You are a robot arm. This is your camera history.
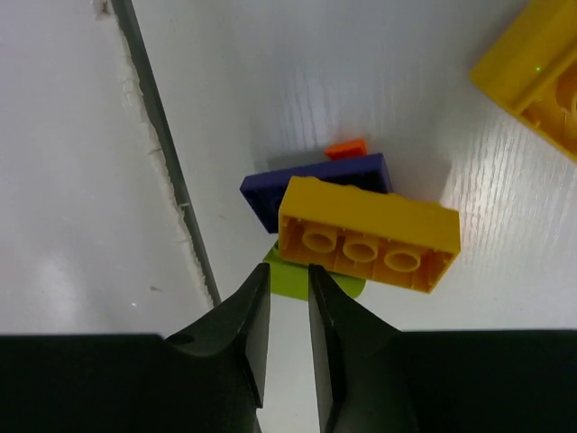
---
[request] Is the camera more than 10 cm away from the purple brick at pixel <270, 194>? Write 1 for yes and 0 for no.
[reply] 1
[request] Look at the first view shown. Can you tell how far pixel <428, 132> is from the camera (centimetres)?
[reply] around 13.9 cm
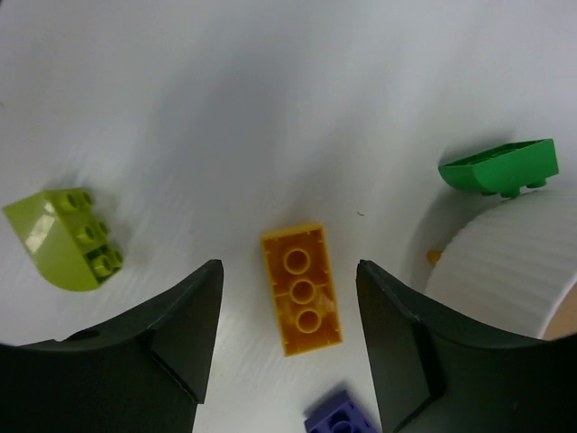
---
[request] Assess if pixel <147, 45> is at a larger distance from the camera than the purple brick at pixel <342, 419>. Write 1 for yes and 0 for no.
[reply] 0
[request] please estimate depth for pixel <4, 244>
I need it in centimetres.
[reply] around 17.4 cm
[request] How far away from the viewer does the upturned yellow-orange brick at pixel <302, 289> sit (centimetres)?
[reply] around 18.2 cm
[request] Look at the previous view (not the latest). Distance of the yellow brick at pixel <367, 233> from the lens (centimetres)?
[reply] around 12.4 cm
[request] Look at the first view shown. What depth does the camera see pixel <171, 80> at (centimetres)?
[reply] around 16.6 cm
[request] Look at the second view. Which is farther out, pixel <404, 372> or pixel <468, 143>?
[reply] pixel <468, 143>
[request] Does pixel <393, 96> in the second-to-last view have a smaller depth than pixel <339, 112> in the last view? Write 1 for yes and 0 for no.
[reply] 1
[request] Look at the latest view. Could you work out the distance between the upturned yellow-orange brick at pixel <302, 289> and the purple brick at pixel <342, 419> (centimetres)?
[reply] around 8.8 cm
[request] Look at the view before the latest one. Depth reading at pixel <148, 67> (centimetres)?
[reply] around 16.7 cm
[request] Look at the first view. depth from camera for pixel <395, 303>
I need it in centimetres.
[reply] around 18.4 cm
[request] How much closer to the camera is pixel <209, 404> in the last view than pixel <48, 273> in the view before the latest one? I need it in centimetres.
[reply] 7.6 cm
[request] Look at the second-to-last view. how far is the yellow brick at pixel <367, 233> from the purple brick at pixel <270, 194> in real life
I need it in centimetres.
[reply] around 5.2 cm
